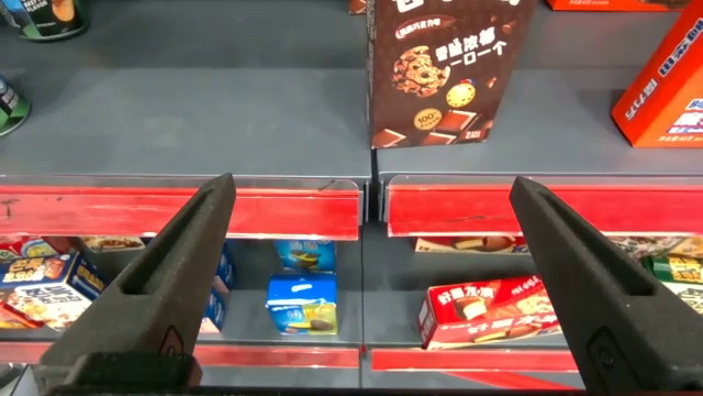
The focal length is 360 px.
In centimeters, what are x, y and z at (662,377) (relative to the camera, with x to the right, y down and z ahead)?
(5.6, 3.3, 6.4)

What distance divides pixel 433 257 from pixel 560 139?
451mm

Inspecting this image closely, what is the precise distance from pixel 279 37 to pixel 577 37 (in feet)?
1.105

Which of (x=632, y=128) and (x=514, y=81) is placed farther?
(x=514, y=81)

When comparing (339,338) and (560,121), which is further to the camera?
(339,338)

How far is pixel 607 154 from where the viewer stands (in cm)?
29.5

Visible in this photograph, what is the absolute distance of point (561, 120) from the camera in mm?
321

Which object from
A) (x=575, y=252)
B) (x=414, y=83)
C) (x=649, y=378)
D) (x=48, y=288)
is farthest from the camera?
(x=48, y=288)

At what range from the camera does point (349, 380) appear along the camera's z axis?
0.639 meters

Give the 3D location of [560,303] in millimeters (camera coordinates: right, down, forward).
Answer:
(57, 29, 97)

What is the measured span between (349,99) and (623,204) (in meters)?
0.242

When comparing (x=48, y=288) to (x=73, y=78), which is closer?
(x=73, y=78)

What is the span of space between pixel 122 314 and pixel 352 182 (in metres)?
0.220

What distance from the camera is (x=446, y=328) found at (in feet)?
1.809

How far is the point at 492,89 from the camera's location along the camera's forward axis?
26.7 cm

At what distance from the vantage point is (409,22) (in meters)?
0.212

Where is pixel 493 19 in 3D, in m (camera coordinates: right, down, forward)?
(0.089, -0.109, 0.220)

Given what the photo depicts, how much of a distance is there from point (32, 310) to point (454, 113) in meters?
0.670

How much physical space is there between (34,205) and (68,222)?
0.083 feet

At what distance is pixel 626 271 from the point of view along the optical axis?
83 mm

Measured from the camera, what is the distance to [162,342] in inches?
2.79

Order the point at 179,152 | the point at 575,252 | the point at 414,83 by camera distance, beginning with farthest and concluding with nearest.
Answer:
the point at 179,152 > the point at 414,83 > the point at 575,252

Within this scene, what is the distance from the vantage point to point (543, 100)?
338mm
